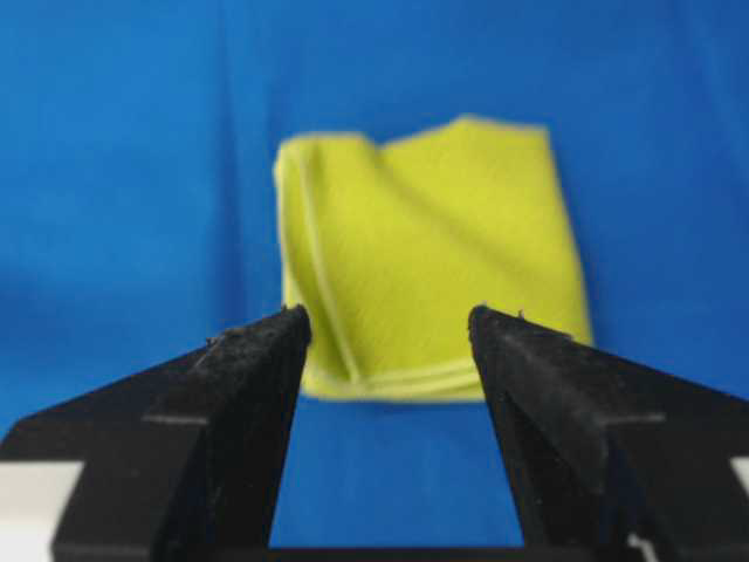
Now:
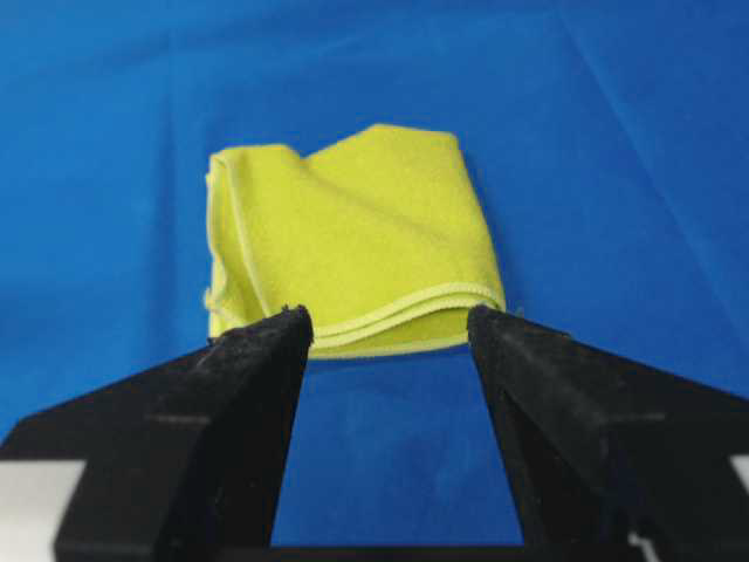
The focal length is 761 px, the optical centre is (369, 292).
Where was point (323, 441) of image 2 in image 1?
[397, 486]
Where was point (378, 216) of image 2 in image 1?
[459, 237]
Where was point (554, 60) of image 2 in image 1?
[652, 41]
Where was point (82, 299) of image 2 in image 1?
[150, 301]
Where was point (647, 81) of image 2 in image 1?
out of view
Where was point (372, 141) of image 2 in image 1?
[456, 141]
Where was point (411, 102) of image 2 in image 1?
[493, 84]
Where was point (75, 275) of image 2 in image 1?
[141, 272]
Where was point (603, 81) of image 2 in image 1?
[705, 75]
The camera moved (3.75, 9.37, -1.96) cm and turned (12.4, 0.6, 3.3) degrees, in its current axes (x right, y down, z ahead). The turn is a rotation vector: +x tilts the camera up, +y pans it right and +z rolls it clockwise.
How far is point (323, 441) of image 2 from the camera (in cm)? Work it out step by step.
Match in image 1: (397, 486)
Lens distortion: small
Without the rotation = (397, 486) rotated by (-12.4, -0.6, -3.3) degrees = (408, 673)
Disparity in y = 673 - 441 = 232 px
Pixels from centre = 673 - 292 = 381 px
Depth = (focal length · move down - pixels from centre · move ahead) / disparity = (761 · 9.37 - 381 · (-1.96)) / 232 = (7130.57 - (-746.76)) / 232 = 7877.33 / 232 = 34.0 cm
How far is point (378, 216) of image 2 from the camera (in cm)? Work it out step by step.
Match in image 1: (459, 237)
Lens distortion: small
Without the rotation = (459, 237) rotated by (-12.4, -0.6, -3.3) degrees = (453, 398)
Disparity in y = 398 - 216 = 182 px
Pixels from centre = 398 - 292 = 106 px
Depth = (focal length · move down - pixels from centre · move ahead) / disparity = (761 · 9.37 - 106 · (-1.96)) / 182 = (7130.57 - (-207.76)) / 182 = 7338.33 / 182 = 40.3 cm
